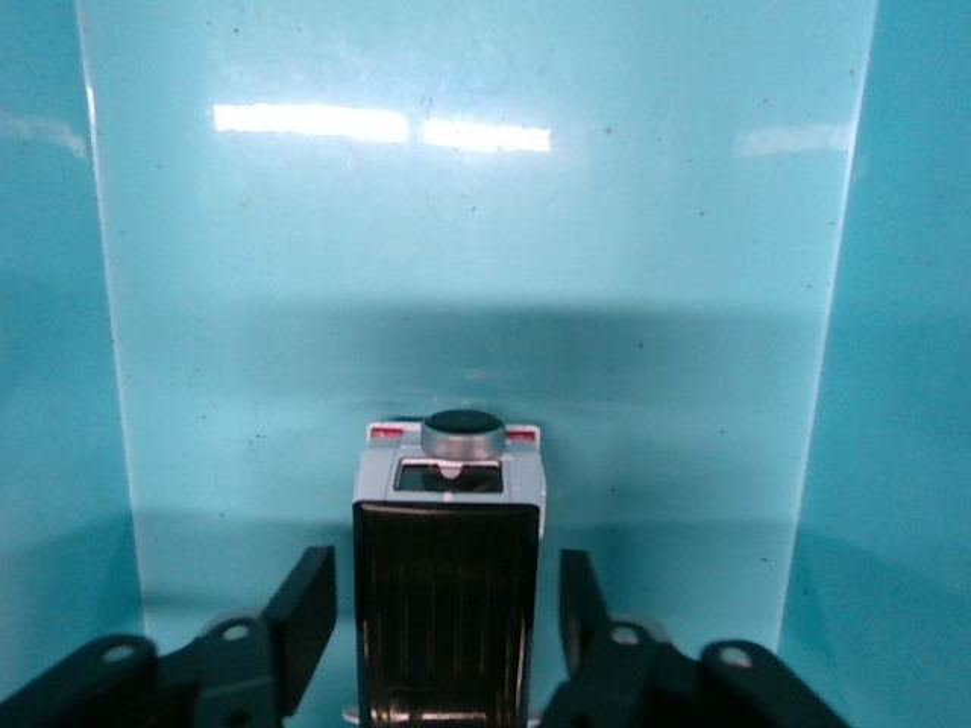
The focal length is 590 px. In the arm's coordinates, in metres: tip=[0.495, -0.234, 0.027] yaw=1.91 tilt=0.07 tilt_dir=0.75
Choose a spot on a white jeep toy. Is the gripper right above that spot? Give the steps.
White jeep toy: pixel (449, 592)
Where the gripper would land: (450, 580)
Gap right in the picture ~ 0.000 m
Gap up in the picture ~ 0.010 m, after correcting for the viewing angle (in raw pixels, the point is below the landing spot)
Picture right, in the arm's axes = (cos(yaw), sin(yaw)) = (cos(1.91), sin(1.91)) = (-0.333, 0.943)
Picture up, in the arm's axes = (-sin(yaw), cos(yaw)) = (-0.943, -0.333)
Move = gap right * picture right + gap up * picture up = 0.000 * (-0.333, 0.943) + 0.010 * (-0.943, -0.333) = (-0.009, -0.003) m
New position = tip + move = (0.495, -0.234) + (-0.009, -0.003) = (0.486, -0.237) m
Length of the move = sqrt((-0.009)**2 + (-0.003)**2) = 0.009 m
Lined up (within 0.02 m)? 0.009 < 0.02, so yes
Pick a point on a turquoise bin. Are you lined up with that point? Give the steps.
Turquoise bin: pixel (472, 228)
Where the gripper would land: (450, 580)
Gap right in the picture ~ 0.008 m
Gap up in the picture ~ 0.097 m
Picture right, in the arm's axes = (cos(yaw), sin(yaw)) = (cos(1.91), sin(1.91)) = (-0.333, 0.943)
Picture up, in the arm's axes = (-sin(yaw), cos(yaw)) = (-0.943, -0.333)
Move = gap right * picture right + gap up * picture up = 0.008 * (-0.333, 0.943) + 0.097 * (-0.943, -0.333) = (-0.094, -0.025) m
New position = tip + move = (0.495, -0.234) + (-0.094, -0.025) = (0.401, -0.259) m
Length of the move = sqrt((-0.094)**2 + (-0.025)**2) = 0.097 m
Lined up (within 0.02 m)? 0.097 >= 0.02, so no
